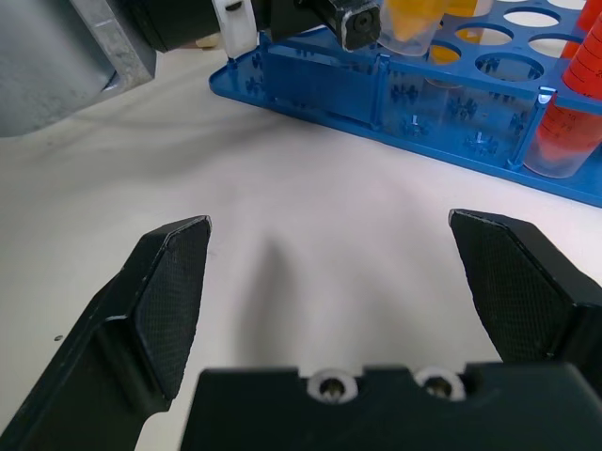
Q: If I'm looking through this camera, how far away is point column 271, row 268 (cm)? Digits only.
A: 15
Q: If I'm looking through this camera, how far away is point column 229, row 316 (cm)? Digits only.
A: 14
Q: If I'm looking through this camera, how far away is point column 116, row 45 (cm)? Digits only.
A: 11
